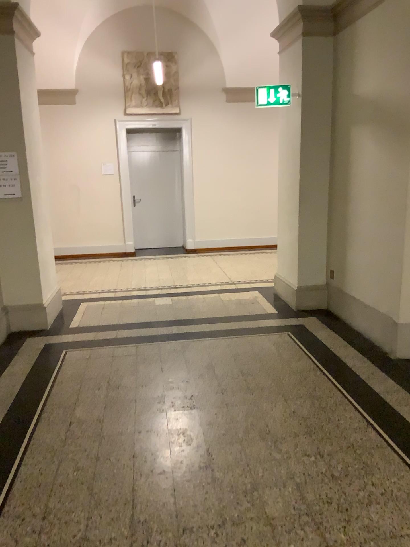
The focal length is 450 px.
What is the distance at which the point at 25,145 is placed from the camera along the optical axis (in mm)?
4359

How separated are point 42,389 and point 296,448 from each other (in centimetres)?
186

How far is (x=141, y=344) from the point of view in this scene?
407cm

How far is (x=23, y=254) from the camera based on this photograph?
453cm

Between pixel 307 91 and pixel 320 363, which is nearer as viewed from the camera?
pixel 320 363

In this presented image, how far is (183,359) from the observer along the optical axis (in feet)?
12.3

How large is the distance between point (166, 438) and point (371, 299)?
227 cm

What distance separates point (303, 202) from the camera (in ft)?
15.9

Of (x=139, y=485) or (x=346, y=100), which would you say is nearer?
(x=139, y=485)

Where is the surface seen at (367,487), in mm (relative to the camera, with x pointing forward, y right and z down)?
(2184, 789, 1062)

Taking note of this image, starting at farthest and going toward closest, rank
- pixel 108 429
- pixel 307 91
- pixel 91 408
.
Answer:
1. pixel 307 91
2. pixel 91 408
3. pixel 108 429

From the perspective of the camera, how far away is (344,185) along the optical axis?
4496 millimetres

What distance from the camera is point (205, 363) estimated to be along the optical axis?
143 inches

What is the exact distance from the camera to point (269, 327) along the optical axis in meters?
4.43

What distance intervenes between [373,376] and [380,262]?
0.99 m

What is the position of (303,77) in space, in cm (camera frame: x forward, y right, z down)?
(461, 101, -194)

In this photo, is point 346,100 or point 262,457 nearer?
point 262,457

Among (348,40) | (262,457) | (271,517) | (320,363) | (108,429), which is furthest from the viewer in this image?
(348,40)

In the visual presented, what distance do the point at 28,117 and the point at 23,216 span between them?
0.95 metres

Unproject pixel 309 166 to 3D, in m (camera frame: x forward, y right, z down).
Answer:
(4.75, 1.11, -1.06)

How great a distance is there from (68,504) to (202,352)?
6.17 feet

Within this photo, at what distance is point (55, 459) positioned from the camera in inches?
96.7

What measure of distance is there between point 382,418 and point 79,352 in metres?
2.48
